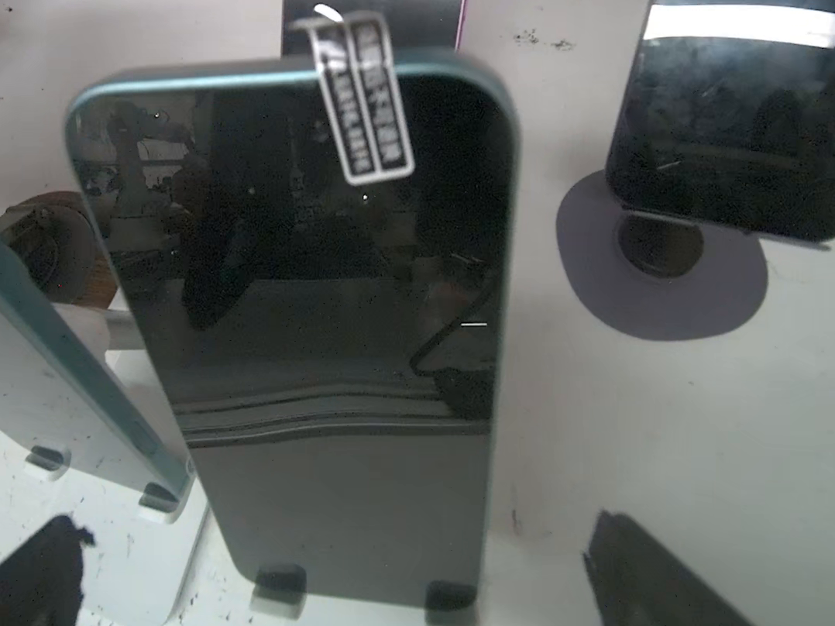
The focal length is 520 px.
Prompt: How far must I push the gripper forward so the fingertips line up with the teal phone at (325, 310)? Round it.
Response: 2 cm

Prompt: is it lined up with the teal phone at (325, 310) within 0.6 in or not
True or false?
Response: false

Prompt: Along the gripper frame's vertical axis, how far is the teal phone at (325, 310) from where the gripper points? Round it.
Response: 3 cm up

